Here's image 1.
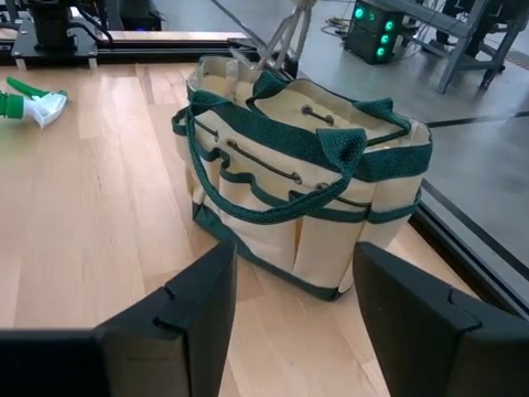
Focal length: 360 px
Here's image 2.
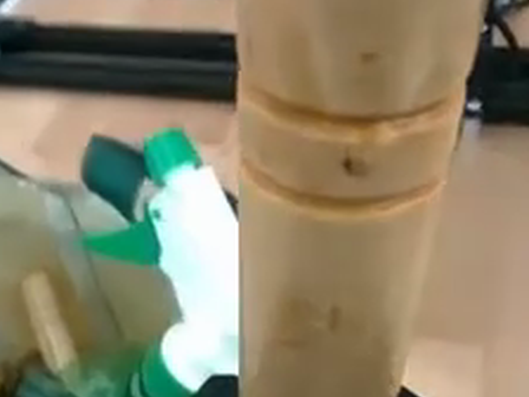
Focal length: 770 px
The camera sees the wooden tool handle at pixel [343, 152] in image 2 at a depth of 2.4 in.
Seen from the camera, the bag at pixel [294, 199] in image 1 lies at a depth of 9.8 in.
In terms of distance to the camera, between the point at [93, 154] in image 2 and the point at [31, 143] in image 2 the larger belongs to the point at [31, 143] in image 2.
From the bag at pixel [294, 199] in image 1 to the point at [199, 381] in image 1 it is 7.3 in.
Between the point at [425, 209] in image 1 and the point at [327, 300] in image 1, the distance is 7.0 in.
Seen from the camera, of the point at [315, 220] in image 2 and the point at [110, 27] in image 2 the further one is the point at [110, 27] in image 2.
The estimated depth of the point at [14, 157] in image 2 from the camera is 22.1 in.
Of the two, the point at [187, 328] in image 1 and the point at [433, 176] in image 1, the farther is the point at [433, 176] in image 1.
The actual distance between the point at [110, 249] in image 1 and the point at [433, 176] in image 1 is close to 80.4 in.
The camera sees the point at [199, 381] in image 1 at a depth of 2.7 in.
